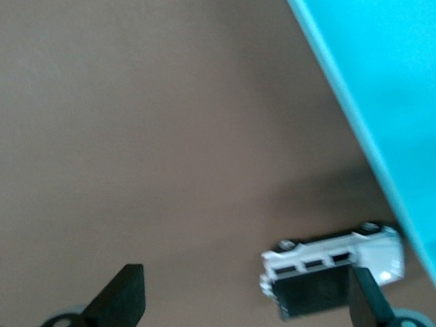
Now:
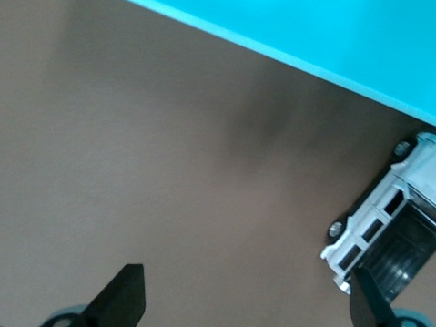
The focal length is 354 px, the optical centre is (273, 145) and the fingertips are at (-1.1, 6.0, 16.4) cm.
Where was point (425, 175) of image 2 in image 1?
[372, 255]
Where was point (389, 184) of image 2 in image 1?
[344, 243]
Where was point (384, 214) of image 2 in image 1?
[328, 259]
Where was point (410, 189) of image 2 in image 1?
[356, 257]
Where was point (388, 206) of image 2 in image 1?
[334, 256]
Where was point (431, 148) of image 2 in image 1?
[389, 241]
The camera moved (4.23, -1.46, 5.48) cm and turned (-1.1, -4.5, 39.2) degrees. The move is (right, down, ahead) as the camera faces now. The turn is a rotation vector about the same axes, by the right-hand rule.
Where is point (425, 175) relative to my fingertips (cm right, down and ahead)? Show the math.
In image 1: (372, 255)
Lens distortion: small
With the camera's turn undone = (372, 255) rotated by (1.1, 4.5, -39.2) degrees = (447, 153)
Parallax in x = 447 - 425 = 22 px
Pixels from centre = 447 - 273 = 174 px
Depth = (focal length * move right - pixels from centre * move ahead) / parallax = (354 * 4.23 - 174 * 5.48) / 22 = (1497.42 - 953.52) / 22 = 543.9 / 22 = 24.7 cm
Right of the camera = (x - centre x) * depth / focal length = (425 - 273) * 24.7 / 354 = 10.6 cm
Down from the camera = (y - centre y) * depth / focal length = (175 - 145) * 24.7 / 354 = 2.1 cm
Offset = (right, down, depth) - fingertips = (10.6, 2.1, 24.7) - (-1.1, 6.0, 16.4) = (11.7, -3.9, 8.3) cm
Is that point where the fingertips would close? no
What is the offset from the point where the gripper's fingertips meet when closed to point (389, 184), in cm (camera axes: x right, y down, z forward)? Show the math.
In image 1: (344, 243)
Lens distortion: small
With the camera's turn undone = (344, 243) rotated by (1.1, 4.5, -39.2) degrees = (416, 161)
Parallax in x = 416 - 389 = 27 px
Pixels from centre = 416 - 273 = 143 px
Depth = (focal length * move right - pixels from centre * move ahead) / parallax = (354 * 4.23 - 143 * 5.48) / 27 = (1497.42 - 783.64) / 27 = 713.78 / 27 = 26.4 cm
Right of the camera = (x - centre x) * depth / focal length = (389 - 273) * 26.4 / 354 = 8.7 cm
Down from the camera = (y - centre y) * depth / focal length = (184 - 145) * 26.4 / 354 = 2.9 cm
Offset = (right, down, depth) - fingertips = (8.7, 2.9, 26.4) - (-1.1, 6.0, 16.4) = (9.8, -3.1, 10.0) cm
Is that point where the fingertips would close? no
